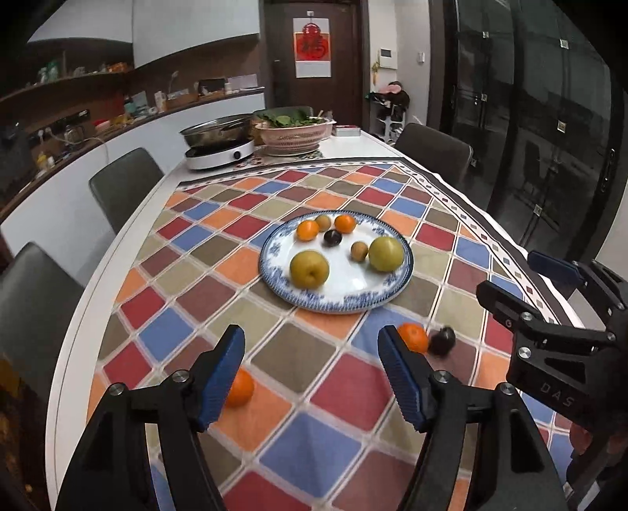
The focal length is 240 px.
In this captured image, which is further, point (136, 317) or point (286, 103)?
point (286, 103)

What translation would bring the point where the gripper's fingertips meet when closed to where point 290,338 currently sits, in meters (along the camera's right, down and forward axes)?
(-0.023, 0.042, 0.125)

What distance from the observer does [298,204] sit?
470mm

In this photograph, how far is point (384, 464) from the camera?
5.93 inches

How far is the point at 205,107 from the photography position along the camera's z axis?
140.4 centimetres

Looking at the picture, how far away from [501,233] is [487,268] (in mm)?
147

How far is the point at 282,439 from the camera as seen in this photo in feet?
0.572

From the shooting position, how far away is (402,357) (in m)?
0.087

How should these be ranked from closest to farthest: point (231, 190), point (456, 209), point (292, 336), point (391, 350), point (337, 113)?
point (391, 350) → point (292, 336) → point (456, 209) → point (231, 190) → point (337, 113)

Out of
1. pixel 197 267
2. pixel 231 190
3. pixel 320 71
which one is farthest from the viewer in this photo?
pixel 320 71

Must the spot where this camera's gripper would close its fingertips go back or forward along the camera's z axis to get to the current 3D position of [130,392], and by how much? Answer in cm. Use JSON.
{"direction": "back", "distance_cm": 6.9}

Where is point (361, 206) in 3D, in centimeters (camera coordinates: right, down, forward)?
(9.9, -11.9, 45.7)

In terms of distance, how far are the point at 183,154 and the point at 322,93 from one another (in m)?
1.382

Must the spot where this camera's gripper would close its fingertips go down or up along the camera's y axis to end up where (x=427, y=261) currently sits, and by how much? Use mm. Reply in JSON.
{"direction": "up", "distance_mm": 44}

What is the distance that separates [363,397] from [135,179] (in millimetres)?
982

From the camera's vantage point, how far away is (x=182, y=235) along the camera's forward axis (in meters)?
0.417

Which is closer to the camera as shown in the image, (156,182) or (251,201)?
(251,201)

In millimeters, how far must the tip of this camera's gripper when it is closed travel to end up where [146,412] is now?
94

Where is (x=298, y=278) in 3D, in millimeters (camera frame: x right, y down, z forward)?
(-14, 13, 281)

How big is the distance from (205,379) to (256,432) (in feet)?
0.501

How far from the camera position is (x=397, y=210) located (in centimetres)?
44.7

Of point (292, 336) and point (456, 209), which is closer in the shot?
point (292, 336)

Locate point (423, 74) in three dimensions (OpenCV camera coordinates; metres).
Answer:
(0.886, -1.522, 1.291)

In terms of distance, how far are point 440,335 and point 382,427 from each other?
0.110m

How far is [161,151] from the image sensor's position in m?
1.472

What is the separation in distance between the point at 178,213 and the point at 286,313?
387 mm

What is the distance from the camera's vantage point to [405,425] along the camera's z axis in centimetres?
17.5
